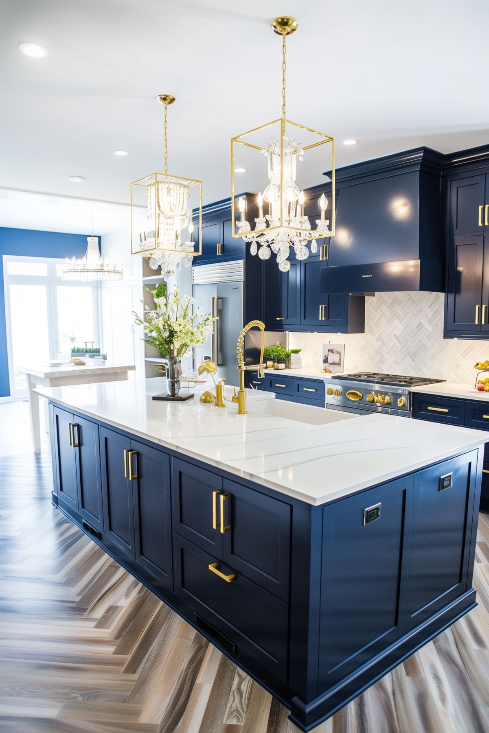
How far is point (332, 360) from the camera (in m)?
5.273
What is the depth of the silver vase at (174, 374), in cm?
326.4
